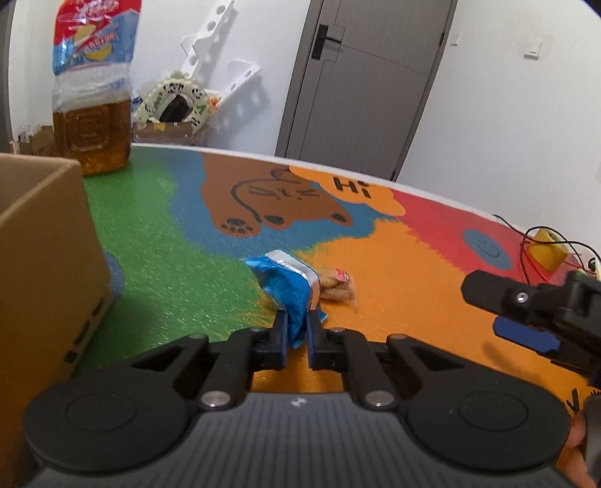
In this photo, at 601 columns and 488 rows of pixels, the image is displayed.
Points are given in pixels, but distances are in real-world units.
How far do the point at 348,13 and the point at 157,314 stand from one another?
5.834 feet

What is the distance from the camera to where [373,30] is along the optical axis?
48.30 inches

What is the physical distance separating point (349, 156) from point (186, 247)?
174.6 cm

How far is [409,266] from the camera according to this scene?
0.851ft

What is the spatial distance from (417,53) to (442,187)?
88.7cm

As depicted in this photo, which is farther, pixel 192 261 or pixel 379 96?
pixel 379 96

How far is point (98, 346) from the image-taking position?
0.13 m

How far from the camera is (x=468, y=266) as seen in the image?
28.5 centimetres

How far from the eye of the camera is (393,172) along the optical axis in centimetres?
184.9

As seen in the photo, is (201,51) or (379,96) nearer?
(201,51)

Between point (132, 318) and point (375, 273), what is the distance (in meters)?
0.20

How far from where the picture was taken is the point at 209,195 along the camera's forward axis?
0.911 feet

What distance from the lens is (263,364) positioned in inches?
3.89

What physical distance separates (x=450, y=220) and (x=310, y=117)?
147.8 cm

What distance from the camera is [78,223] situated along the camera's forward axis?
10.1 cm

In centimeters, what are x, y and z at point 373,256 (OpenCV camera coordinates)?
(7.2, 0.6, 25.7)

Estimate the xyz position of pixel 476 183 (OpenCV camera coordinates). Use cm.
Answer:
(80.4, -30.4, 104.6)

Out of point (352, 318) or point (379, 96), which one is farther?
point (379, 96)

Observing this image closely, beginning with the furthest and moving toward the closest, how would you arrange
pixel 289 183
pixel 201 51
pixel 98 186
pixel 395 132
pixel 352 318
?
pixel 395 132 → pixel 201 51 → pixel 289 183 → pixel 98 186 → pixel 352 318

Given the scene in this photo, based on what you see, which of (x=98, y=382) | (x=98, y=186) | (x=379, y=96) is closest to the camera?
(x=98, y=382)

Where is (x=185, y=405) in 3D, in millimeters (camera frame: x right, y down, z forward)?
(-26, 36, 54)

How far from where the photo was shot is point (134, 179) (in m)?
0.28

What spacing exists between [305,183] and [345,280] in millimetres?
179
